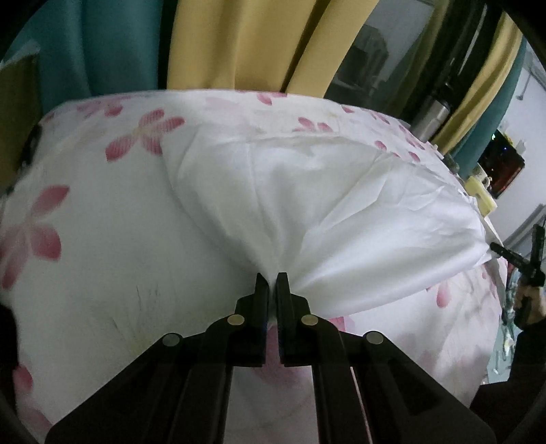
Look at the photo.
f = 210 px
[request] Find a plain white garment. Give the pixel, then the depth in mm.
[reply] (307, 191), 186 mm
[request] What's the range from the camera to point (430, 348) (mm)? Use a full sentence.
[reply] Point (430, 348) is at a depth of 124 mm.
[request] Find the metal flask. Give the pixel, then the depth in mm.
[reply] The camera can't see the metal flask from here.
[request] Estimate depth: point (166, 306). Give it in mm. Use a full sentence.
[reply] The camera is separated from point (166, 306) by 103 mm.
